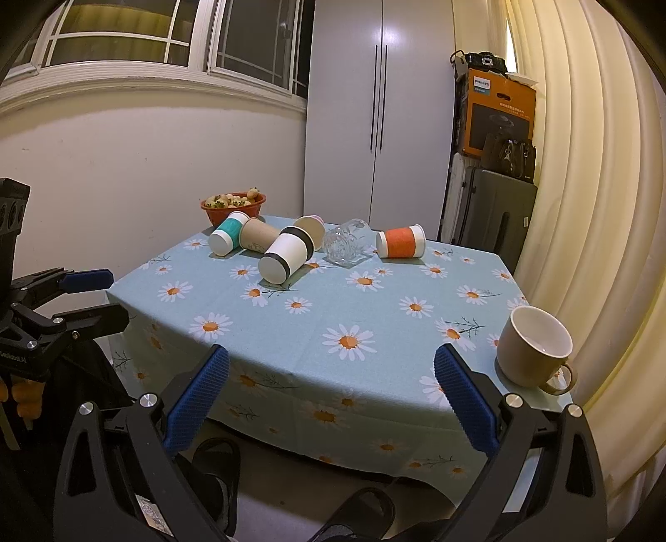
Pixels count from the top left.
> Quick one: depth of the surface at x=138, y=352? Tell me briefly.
The distance between the lens and the surface at x=138, y=352 is 379 mm.
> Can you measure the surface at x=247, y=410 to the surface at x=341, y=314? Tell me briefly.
The straight-line distance between the surface at x=247, y=410 and the surface at x=341, y=314 is 209 mm.
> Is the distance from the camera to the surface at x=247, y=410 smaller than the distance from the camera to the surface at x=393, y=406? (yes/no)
No.
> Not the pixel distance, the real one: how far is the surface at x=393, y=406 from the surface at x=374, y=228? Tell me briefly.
The straight-line distance between the surface at x=393, y=406 and the surface at x=374, y=228 is 1677 mm.
